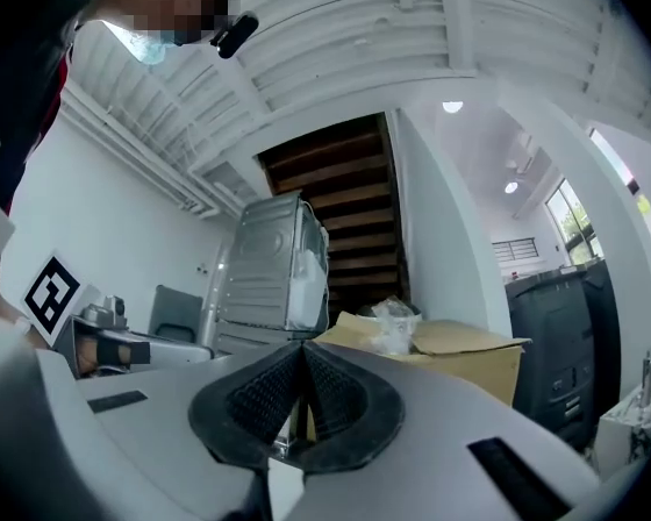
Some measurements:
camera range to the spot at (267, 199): 115 centimetres
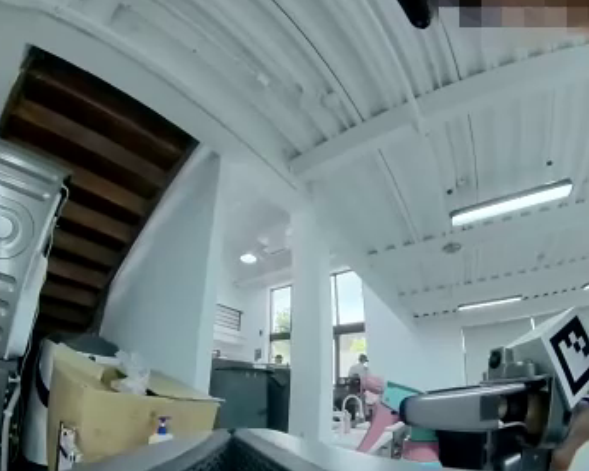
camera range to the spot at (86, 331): 191 centimetres
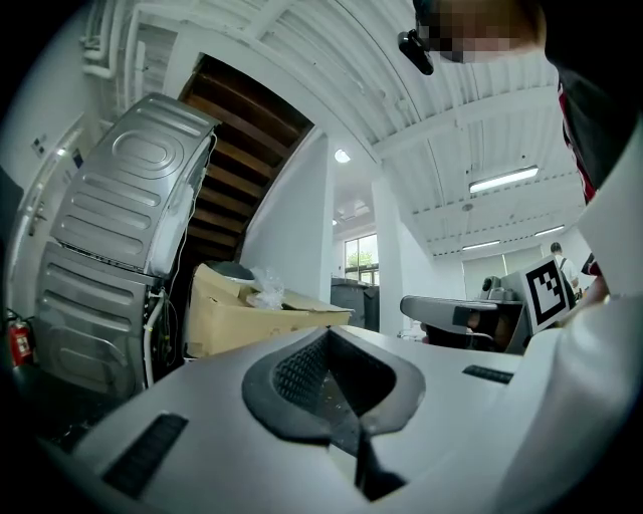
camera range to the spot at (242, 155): 133 centimetres
